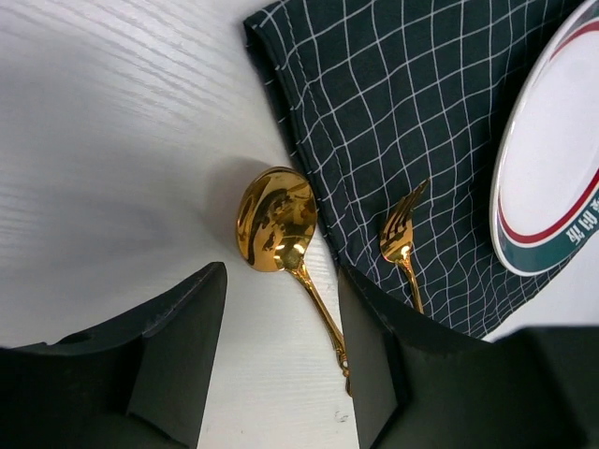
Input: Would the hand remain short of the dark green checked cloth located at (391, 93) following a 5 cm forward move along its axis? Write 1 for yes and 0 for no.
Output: 1
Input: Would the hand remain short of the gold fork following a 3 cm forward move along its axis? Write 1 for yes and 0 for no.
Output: 1
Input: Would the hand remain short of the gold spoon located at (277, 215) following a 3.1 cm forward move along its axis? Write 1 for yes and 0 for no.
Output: 0
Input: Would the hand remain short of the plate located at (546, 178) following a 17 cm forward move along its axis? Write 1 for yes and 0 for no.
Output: 0
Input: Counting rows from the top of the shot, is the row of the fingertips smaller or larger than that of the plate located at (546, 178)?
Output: The row number is larger for the fingertips.
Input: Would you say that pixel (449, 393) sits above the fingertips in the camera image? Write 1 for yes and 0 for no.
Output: 0.
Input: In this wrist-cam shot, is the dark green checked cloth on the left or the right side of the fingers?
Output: That's right.
